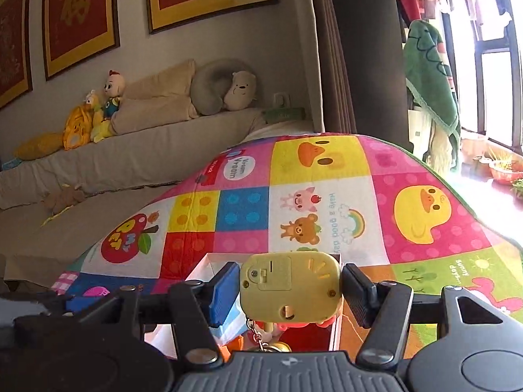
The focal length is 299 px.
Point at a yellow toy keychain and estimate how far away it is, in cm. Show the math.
Location: (290, 289)
Edges: (289, 251), (290, 323)
Span in pixels = √((290 − 289)² + (323 − 251)²) = 72 px
Real span ≈ 3.1 cm
Depth = focal length × real span ÷ span in pixels = 299 × 3.1 ÷ 72 = 12.9 cm
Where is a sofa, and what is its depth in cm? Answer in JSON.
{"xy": [125, 163], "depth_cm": 130.6}
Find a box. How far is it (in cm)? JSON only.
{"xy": [205, 267], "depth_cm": 41.0}
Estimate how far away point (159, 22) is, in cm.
126.1
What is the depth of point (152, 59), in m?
1.341
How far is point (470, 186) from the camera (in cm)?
203.0
